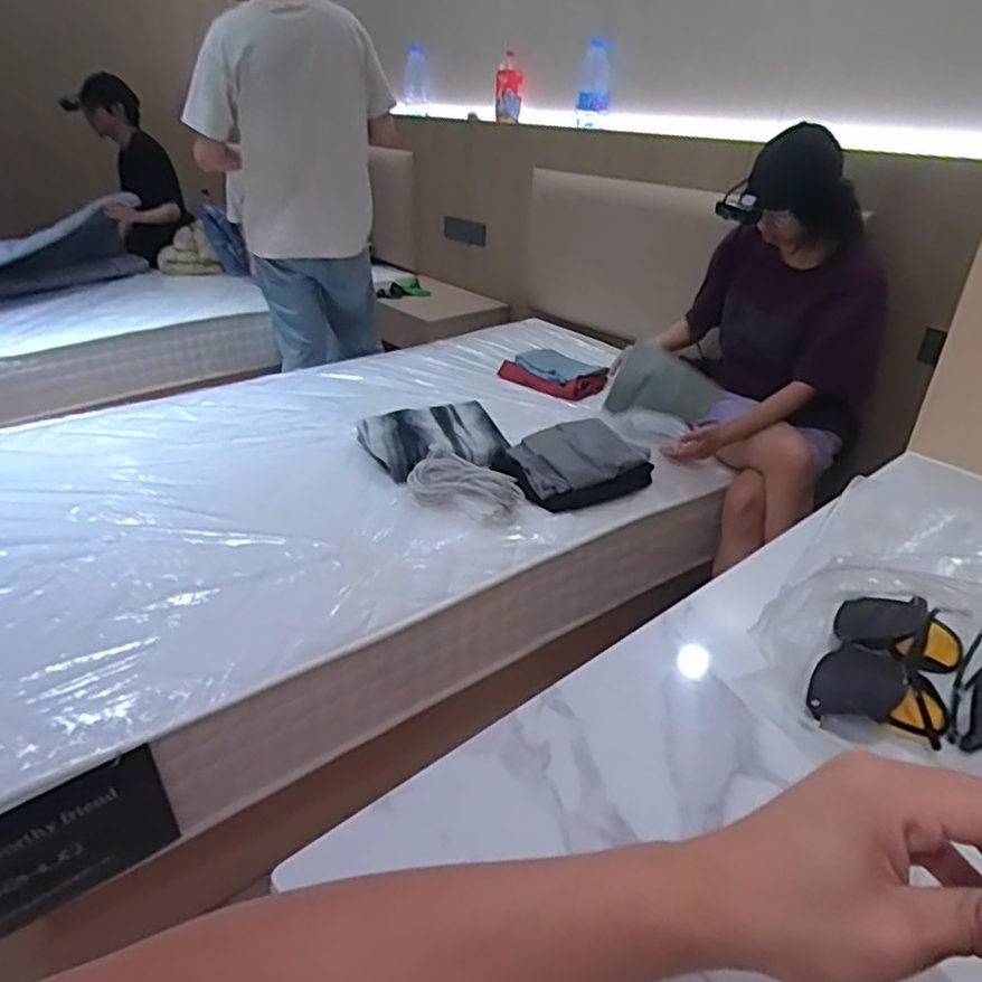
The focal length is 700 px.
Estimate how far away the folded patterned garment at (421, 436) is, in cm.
163.9
